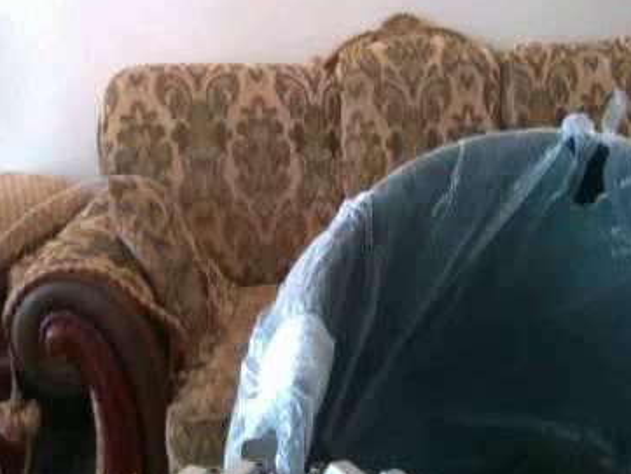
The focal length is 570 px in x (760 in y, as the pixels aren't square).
farther from camera: the bag-lined bin @ (528, 364) or pixel (37, 11)? Answer in a sentence.
=> Pixel (37, 11) is more distant.
Find out if pixel (214, 385) is farther than 0.84 m from the camera
(Y/N)
=> Y
Please report the distance between the lens and pixel (168, 13). Tell me briefly.
=> Around 1.95 m.
At what distance from the camera does pixel (327, 275) appear? Tell me briefly.
=> 0.26 m from the camera.
